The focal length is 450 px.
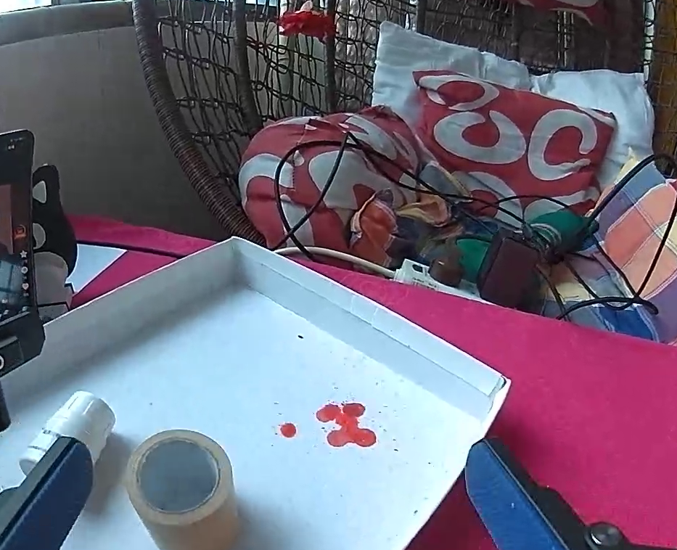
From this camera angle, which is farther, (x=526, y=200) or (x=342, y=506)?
(x=526, y=200)

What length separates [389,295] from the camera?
39.4cm

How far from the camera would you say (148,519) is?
0.502ft

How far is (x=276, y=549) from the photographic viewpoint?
0.631 ft

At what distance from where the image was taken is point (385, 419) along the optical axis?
27.3cm

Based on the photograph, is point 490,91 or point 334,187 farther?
point 490,91

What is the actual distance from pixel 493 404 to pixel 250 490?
0.150 m

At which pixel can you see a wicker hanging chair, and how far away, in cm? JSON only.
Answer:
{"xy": [501, 35], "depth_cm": 83.2}

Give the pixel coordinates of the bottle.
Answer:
(72, 427)

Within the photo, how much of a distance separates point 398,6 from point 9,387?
3.023 feet

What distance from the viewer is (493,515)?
9.2cm

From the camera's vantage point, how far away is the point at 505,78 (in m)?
0.798

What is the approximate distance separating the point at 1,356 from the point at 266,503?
155 mm

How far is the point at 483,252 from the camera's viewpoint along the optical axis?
0.469 m

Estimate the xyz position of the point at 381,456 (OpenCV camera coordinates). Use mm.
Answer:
(27, 106, 249)

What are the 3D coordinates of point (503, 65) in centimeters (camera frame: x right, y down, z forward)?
(35.2, -43.2, 81.0)

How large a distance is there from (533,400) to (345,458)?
0.489 ft

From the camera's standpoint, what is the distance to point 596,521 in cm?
20.8

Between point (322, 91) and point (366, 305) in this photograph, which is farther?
point (322, 91)
